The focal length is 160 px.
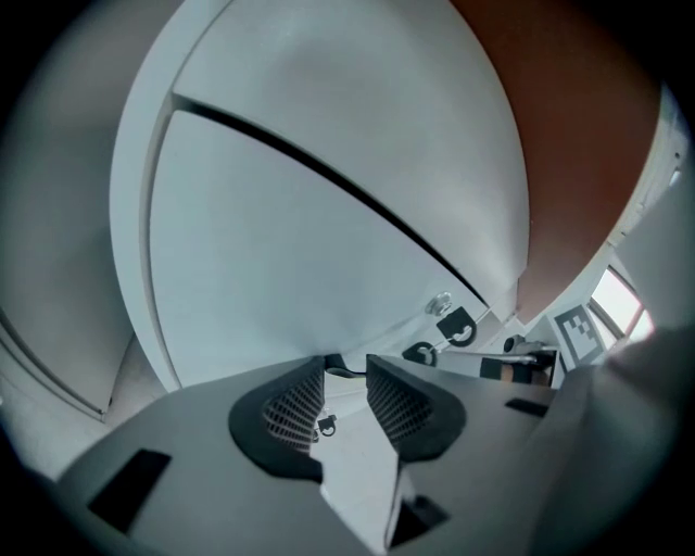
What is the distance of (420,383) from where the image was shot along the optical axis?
0.064 meters

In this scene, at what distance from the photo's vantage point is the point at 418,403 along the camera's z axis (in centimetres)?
5.8

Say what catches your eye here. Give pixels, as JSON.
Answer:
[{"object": "small round lock", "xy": [441, 304]}]

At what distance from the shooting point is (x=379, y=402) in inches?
3.57
